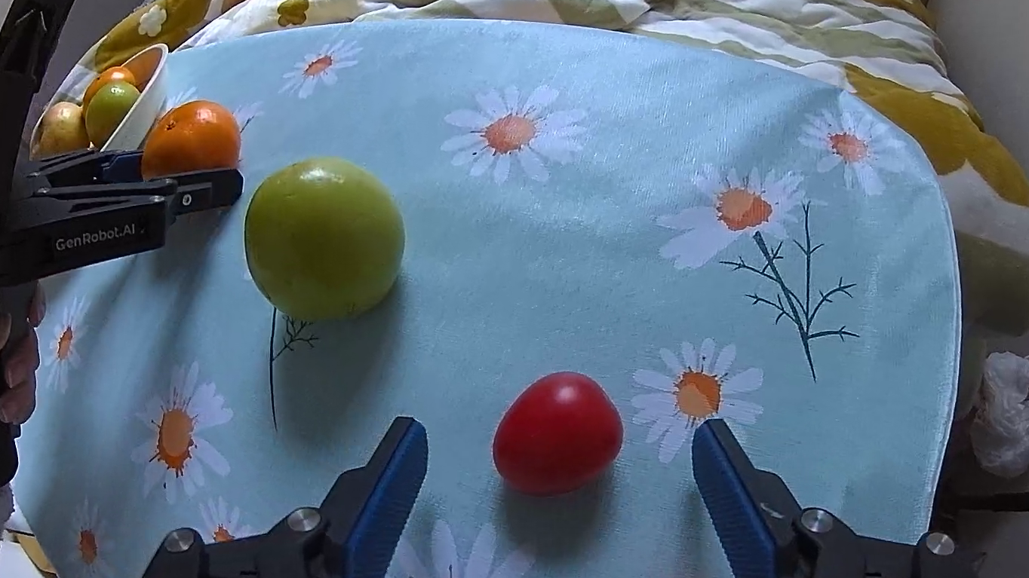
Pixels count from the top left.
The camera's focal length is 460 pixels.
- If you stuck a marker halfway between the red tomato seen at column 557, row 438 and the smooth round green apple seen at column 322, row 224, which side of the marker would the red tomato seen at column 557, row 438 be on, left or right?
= right
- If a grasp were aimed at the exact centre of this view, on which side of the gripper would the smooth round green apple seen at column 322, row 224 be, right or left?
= left
